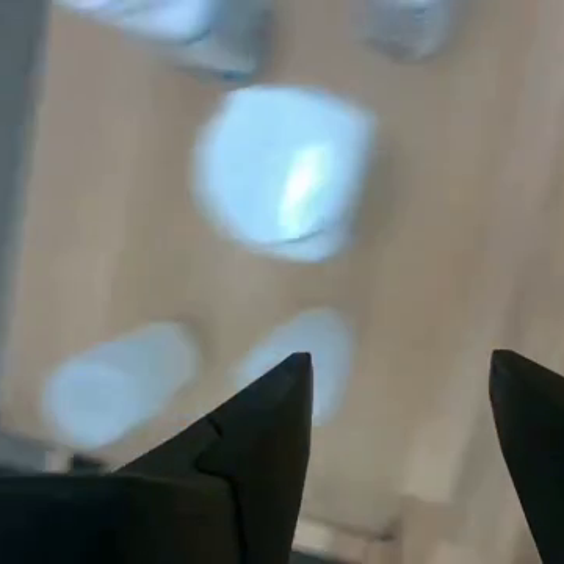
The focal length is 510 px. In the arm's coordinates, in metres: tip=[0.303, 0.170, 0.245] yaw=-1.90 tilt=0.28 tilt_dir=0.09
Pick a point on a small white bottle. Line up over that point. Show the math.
Small white bottle: pixel (190, 22)
Going straight down, the gripper lands at: (412, 280)
Error right in the picture ≈ -0.113 m
Error up in the picture ≈ 0.141 m
Picture right, in the arm's axes = (cos(yaw), sin(yaw)) = (cos(-1.90), sin(-1.90)) = (-0.323, -0.946)
Picture up, in the arm's axes = (-sin(yaw), cos(yaw)) = (0.946, -0.323)
Move = error right * picture right + error up * picture up = -0.113 * (-0.323, -0.946) + 0.141 * (0.946, -0.323) = (0.170, 0.061) m
Goal = tip + move = (0.303, 0.170) + (0.170, 0.061) = (0.473, 0.231) m
Length of the move = sqrt(0.170^2 + 0.061^2) = 0.181 m
Lined up before the move (within 0.02 m)? 0.181 >= 0.02, so no
